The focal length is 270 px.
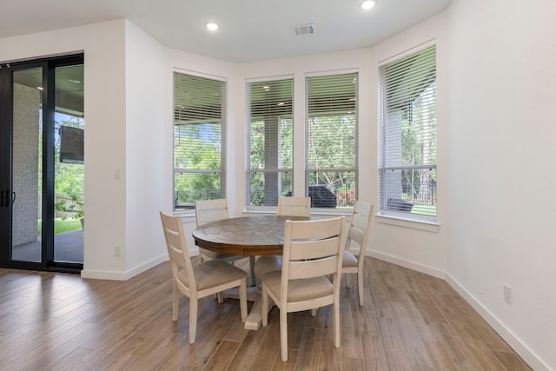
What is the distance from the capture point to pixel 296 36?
362 centimetres

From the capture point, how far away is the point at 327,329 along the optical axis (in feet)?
6.97

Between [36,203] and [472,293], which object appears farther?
[36,203]

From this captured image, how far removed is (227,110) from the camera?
4441mm

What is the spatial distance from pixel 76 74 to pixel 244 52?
2.29 metres

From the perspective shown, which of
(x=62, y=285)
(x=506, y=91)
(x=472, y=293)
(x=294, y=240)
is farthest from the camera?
(x=62, y=285)

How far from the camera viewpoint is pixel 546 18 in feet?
5.33

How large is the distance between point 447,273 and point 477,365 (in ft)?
4.99

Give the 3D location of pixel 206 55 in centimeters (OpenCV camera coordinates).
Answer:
(-111, -201, 423)

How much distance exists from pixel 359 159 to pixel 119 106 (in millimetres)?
3233

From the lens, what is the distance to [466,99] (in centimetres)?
263

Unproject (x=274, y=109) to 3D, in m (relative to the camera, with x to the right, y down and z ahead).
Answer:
(-0.05, -1.23, 4.45)

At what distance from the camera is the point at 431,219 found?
3.36 metres

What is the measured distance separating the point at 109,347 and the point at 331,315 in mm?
1685

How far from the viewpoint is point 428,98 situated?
3361mm

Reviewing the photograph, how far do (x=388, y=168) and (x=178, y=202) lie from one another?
313cm

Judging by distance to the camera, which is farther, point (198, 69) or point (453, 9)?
point (198, 69)

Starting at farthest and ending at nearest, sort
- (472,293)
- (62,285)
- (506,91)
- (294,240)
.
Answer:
(62,285), (472,293), (506,91), (294,240)

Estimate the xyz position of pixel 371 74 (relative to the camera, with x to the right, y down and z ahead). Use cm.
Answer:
(137, -163, 403)

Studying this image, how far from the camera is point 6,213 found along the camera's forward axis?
143 inches

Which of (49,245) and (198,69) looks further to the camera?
(198,69)

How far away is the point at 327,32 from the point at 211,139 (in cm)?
227

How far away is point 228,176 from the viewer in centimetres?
444
